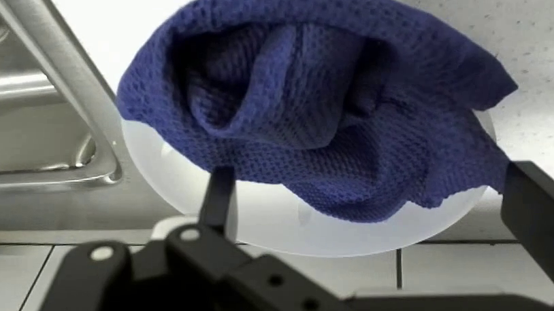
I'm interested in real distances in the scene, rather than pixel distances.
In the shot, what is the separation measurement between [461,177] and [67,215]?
1.499ft

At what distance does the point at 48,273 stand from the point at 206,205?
48.6 centimetres

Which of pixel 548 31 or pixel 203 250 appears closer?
pixel 203 250

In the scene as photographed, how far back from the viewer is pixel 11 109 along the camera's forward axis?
20.74 inches

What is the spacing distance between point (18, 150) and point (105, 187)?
3.95 inches

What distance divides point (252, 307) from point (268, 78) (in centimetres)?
8.5

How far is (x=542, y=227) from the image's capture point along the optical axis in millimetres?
139

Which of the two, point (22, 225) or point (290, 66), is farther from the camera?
point (22, 225)

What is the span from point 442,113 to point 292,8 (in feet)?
0.21

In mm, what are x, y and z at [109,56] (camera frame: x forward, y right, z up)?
(342, -116, 69)

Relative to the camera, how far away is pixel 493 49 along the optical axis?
0.938ft

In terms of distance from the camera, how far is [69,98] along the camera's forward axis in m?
0.38

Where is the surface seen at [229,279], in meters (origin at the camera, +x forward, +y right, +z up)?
(0.093, -0.009, -0.023)

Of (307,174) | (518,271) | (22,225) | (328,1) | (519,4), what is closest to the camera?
(328,1)

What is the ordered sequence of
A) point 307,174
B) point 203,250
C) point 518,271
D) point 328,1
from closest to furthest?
point 203,250 < point 328,1 < point 307,174 < point 518,271

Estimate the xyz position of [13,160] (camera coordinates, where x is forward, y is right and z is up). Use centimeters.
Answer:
(48.2, -25.4, -0.5)

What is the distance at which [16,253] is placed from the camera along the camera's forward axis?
1.879ft

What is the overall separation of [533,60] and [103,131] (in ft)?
1.02

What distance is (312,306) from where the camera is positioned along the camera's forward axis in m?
0.09

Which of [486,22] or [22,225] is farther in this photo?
[22,225]

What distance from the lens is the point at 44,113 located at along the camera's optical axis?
1.650 feet

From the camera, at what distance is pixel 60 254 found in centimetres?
55.7

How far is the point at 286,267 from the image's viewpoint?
0.10m
